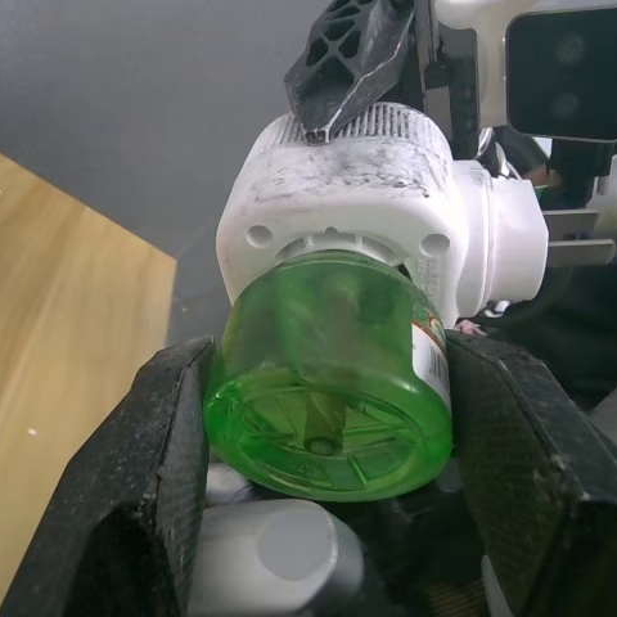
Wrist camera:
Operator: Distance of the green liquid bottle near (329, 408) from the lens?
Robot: I'd say 8.1 cm.
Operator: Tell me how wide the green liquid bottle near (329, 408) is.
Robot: 3.9 cm
